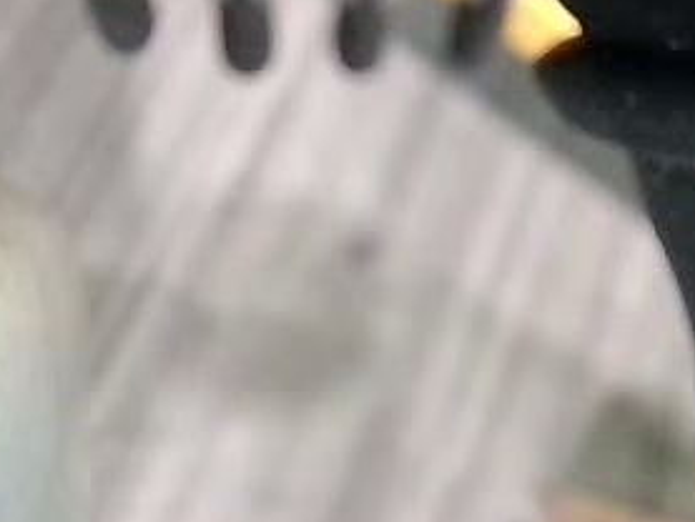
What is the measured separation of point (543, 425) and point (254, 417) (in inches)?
10.92

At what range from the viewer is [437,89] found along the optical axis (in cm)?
66.0

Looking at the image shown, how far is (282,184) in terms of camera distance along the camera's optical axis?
23.14 inches

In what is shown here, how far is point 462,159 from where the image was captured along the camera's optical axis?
0.671m

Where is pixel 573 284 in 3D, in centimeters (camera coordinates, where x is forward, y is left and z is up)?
(72.6, -20.6, -2.0)

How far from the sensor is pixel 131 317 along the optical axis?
0.530 metres

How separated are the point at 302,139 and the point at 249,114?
4.8cm

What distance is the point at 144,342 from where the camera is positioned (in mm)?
534

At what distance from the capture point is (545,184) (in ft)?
2.342

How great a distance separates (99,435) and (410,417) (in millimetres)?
254

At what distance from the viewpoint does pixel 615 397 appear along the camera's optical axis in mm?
747

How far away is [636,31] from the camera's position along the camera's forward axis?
71 millimetres

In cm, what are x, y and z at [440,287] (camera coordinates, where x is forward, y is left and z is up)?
(65.6, -7.7, -2.1)

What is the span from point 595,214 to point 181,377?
0.425m

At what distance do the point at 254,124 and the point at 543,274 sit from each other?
12.01 inches

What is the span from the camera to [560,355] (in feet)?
2.350

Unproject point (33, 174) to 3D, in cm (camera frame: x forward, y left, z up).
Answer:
(50.0, 21.8, 6.0)

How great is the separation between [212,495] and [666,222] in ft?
1.702
